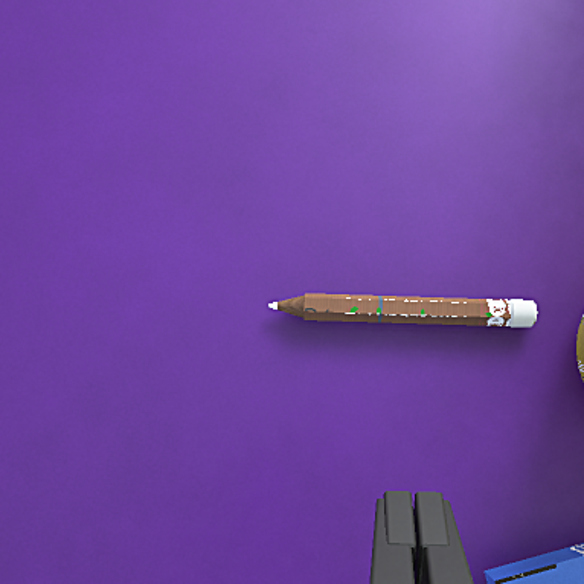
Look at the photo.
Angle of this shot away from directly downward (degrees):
13 degrees
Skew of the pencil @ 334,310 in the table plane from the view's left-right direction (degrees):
2 degrees
